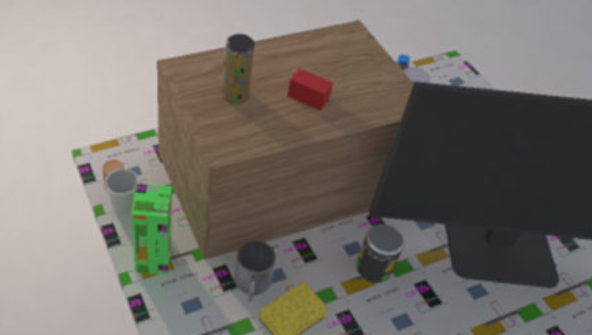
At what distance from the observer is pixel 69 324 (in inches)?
75.68

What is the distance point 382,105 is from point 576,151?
1.154ft

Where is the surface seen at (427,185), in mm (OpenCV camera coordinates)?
(252, 34, 1342)

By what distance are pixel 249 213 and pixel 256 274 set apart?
0.119m

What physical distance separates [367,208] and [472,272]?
25.1 cm

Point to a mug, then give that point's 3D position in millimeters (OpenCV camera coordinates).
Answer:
[256, 261], at (-83, 193, 1379)

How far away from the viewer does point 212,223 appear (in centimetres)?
129.0

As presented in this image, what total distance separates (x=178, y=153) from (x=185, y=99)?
0.452 feet

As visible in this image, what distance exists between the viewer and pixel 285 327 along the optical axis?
49.56 inches

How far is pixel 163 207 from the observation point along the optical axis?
1.210 metres

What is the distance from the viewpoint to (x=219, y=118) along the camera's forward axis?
1252mm

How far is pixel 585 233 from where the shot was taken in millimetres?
1443

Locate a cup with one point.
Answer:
(120,185)

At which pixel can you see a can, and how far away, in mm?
(238, 67), 1213 mm

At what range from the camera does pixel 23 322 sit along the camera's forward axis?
1.905 m

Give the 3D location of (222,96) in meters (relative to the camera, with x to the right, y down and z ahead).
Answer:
(-0.145, -0.139, 1.293)

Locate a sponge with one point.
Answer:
[293,313]

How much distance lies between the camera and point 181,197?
1435 millimetres
